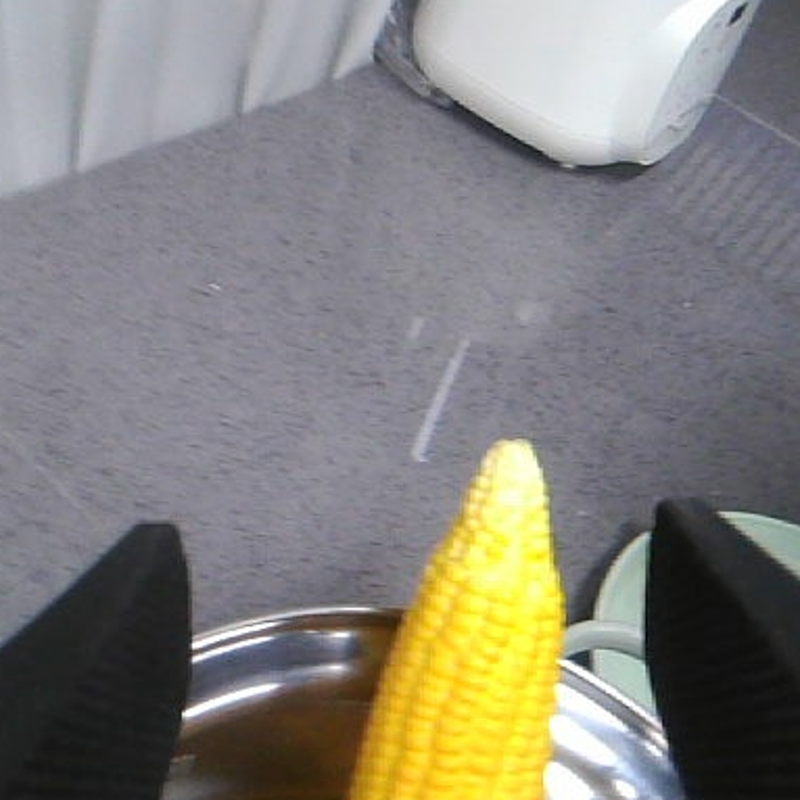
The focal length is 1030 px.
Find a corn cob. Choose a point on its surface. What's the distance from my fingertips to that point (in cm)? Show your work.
Where the fingertips would meet: pixel (413, 576), depth ≈ 12.0 cm
Corn cob: pixel (458, 744), depth ≈ 20.7 cm
Forward = object depth - fingertip depth = 20.7 - 12.0 = 8.7 cm
Right of the fingertips ≈ 0.9 cm
Down from the fingertips ≈ 5.5 cm
Straight-line distance = √(forward² + right² + down²) = √(8.7² + 0.9² + 5.5²) = 10.3 cm
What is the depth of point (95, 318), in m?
0.493
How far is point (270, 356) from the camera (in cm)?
50.7
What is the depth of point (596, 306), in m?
0.612
